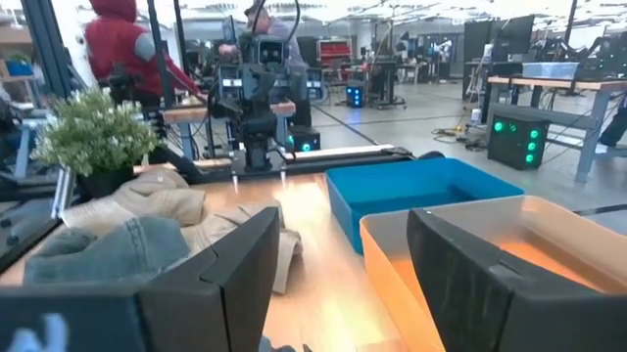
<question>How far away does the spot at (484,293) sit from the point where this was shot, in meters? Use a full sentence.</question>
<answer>The range from the camera to the spot at (484,293) is 0.066 m.</answer>
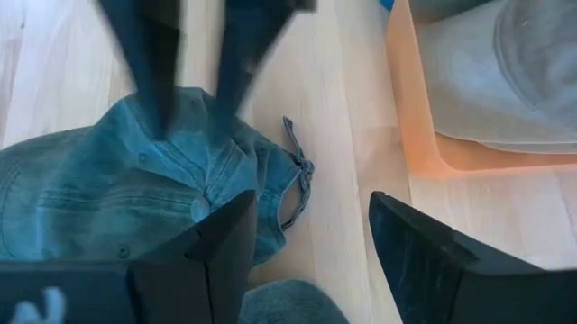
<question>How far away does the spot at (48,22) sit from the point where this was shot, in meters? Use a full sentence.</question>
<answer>The range from the camera to the spot at (48,22) is 0.299 m.</answer>
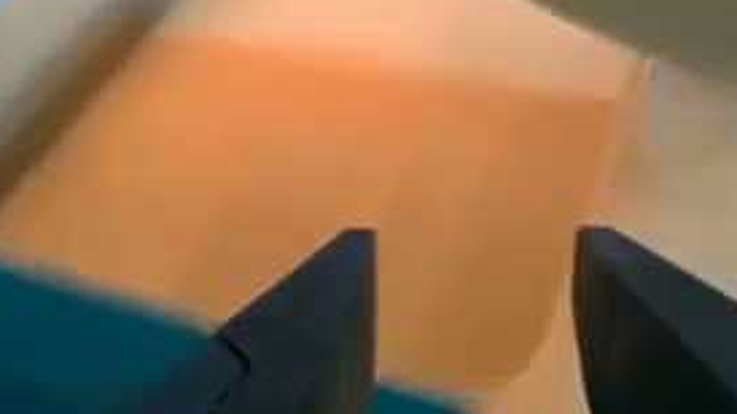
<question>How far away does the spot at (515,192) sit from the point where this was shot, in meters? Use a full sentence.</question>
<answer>The range from the camera to the spot at (515,192) is 0.331 m.</answer>
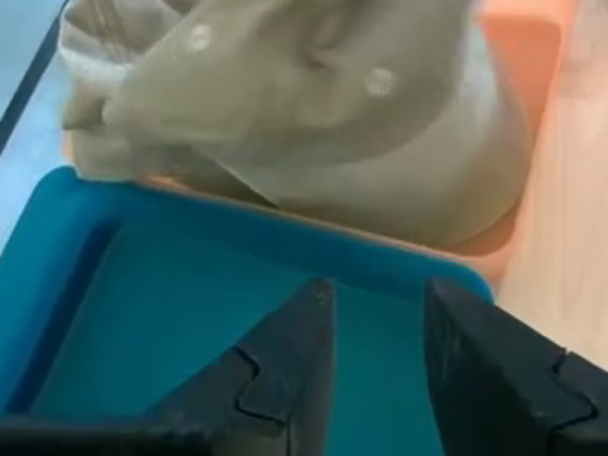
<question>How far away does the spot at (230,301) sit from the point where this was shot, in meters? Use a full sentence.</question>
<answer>The range from the camera to the spot at (230,301) is 0.346 m.</answer>
